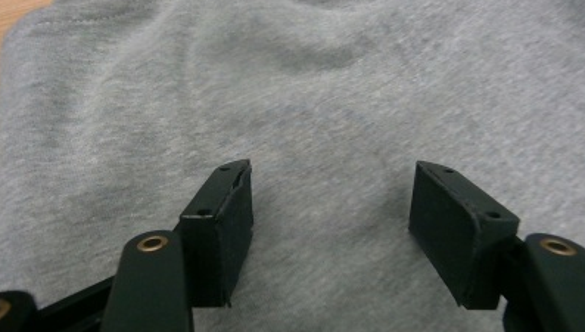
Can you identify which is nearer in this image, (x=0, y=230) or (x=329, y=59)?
(x=0, y=230)

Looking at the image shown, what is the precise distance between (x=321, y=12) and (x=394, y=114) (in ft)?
0.189

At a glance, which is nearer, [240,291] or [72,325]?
[72,325]

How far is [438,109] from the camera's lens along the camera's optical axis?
0.127 meters

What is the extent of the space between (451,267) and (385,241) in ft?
0.101

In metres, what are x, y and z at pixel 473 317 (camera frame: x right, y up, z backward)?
(0.053, -0.044, -0.091)

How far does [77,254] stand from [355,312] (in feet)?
0.266

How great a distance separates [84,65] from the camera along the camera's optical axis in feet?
0.390

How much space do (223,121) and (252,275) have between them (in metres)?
0.056

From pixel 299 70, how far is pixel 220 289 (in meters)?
0.093

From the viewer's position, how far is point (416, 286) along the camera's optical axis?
0.316 ft

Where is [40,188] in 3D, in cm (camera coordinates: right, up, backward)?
(-7.2, -0.6, -9.3)

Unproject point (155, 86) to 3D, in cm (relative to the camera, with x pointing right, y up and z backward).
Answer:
(-5.0, 2.9, -11.9)

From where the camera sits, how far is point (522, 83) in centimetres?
13.3

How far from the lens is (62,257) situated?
8.9 cm

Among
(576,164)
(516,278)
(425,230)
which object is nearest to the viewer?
(516,278)

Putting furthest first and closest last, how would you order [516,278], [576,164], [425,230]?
1. [576,164]
2. [425,230]
3. [516,278]

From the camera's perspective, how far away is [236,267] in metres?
0.078

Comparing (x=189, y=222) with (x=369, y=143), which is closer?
(x=189, y=222)

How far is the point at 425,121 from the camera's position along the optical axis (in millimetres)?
124

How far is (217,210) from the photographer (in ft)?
0.227

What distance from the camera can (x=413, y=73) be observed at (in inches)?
5.33
